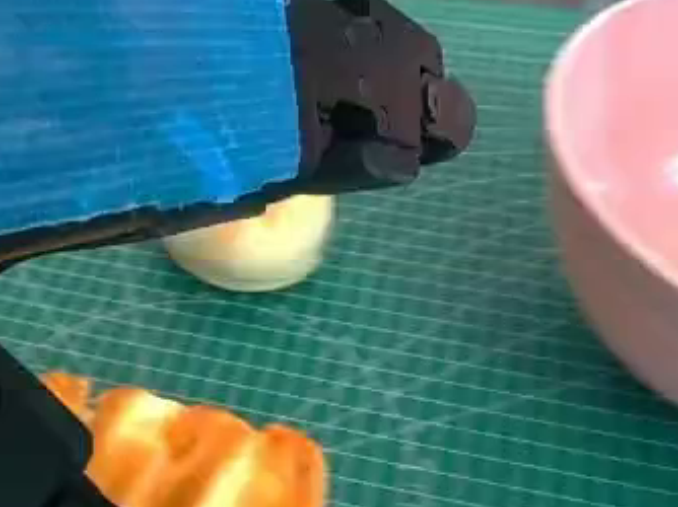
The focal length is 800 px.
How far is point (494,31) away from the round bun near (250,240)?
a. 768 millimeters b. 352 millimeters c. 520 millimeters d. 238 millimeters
d.
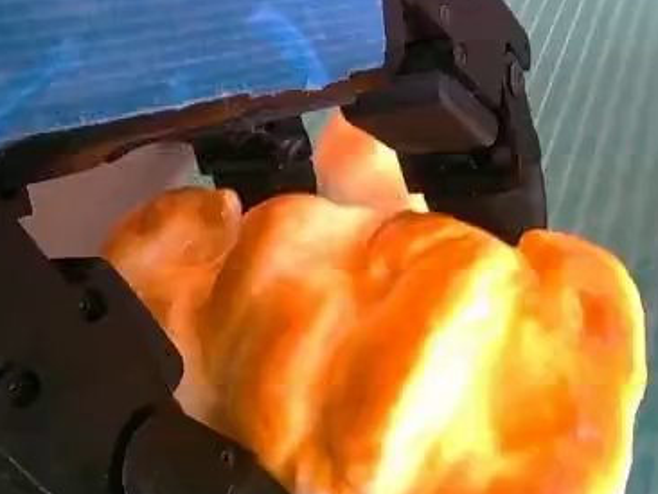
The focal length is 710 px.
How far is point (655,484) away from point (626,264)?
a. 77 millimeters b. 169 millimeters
a.
